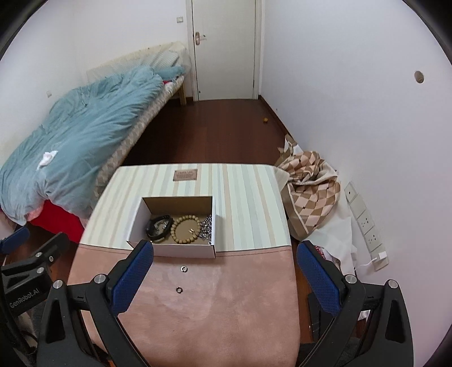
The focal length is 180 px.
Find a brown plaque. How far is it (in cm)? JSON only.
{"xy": [184, 175], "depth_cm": 53.4}
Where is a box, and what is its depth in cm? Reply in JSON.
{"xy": [178, 207], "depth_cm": 40.7}
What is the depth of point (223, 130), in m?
1.618
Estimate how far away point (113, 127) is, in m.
0.620
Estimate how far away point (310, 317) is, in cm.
55.7
